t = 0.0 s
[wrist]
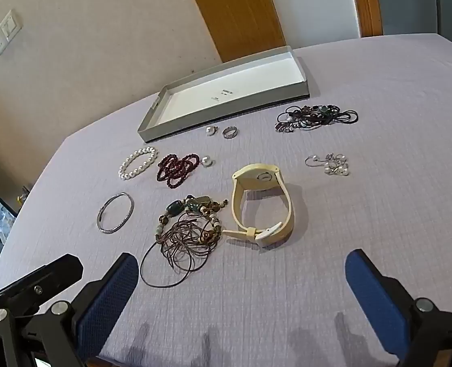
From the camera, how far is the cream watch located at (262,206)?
About 25.1cm
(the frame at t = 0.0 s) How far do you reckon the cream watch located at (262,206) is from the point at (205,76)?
About 39.1cm
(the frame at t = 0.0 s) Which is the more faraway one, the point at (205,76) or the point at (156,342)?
The point at (205,76)
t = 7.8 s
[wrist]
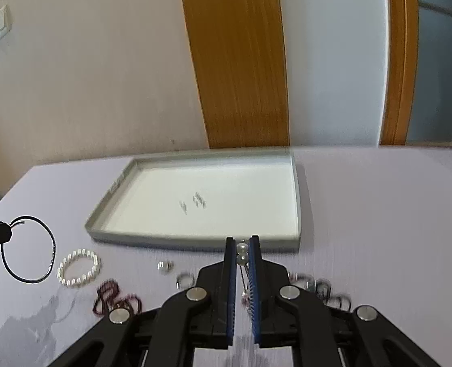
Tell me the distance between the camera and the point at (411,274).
About 21.3cm
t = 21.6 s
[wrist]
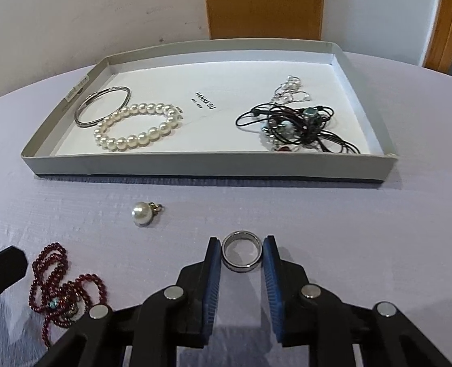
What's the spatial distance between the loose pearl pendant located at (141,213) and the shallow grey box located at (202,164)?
About 4.8cm
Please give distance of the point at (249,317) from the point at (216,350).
About 2.5cm
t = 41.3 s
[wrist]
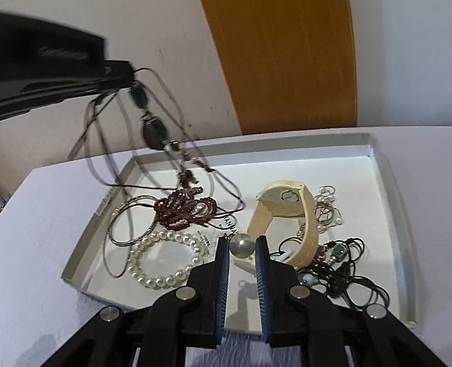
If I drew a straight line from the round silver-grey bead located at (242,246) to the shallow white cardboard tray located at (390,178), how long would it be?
About 15.5cm
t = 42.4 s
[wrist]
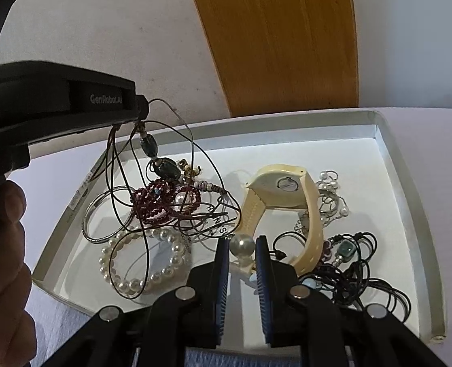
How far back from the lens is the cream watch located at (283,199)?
About 18.4cm
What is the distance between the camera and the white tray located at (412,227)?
About 13.4cm
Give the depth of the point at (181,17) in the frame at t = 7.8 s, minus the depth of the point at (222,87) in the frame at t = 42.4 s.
6.1cm
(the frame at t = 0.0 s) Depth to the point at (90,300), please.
About 7.2cm
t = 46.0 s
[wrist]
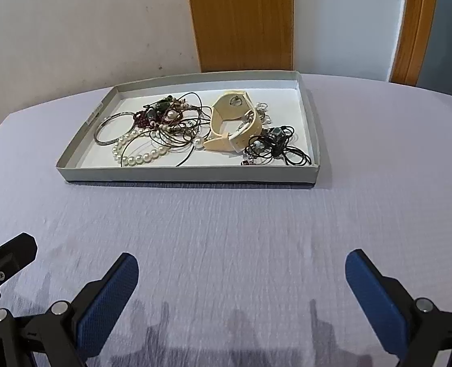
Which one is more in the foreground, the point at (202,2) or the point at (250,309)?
The point at (250,309)
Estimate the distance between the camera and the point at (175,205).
About 23.6cm
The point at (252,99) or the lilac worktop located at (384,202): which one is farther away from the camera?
The point at (252,99)
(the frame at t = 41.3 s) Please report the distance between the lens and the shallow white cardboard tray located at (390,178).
About 18.7cm
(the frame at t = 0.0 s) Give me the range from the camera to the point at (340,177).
About 23.6cm
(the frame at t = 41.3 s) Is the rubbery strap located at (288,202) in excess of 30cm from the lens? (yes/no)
No
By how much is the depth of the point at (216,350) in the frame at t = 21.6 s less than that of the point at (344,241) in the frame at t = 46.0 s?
8.9cm
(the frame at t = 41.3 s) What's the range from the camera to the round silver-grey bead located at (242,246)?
About 12.8cm
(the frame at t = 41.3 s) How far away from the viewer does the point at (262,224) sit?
About 22.4cm
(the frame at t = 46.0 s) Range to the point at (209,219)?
About 22.2cm
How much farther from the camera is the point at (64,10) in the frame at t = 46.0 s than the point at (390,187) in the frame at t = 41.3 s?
14.4cm
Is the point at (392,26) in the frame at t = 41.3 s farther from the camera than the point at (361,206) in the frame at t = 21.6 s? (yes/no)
Yes
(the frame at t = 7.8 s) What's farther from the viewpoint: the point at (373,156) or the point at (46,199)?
The point at (46,199)
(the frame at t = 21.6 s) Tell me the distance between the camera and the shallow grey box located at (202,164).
About 15.2cm
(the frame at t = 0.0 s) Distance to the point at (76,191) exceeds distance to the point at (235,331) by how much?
About 26.5cm
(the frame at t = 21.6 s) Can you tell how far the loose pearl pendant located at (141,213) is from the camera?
About 14.5cm
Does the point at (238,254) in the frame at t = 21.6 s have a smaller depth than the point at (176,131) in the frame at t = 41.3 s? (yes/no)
Yes
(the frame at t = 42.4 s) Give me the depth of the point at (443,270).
About 11.4cm
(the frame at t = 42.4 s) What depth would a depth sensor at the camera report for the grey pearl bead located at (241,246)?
About 12.9cm
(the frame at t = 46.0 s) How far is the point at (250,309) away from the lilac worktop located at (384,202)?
About 16.0cm
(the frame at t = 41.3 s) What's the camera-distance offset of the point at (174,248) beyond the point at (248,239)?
About 11.2cm
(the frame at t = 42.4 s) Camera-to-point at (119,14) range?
About 25.9cm
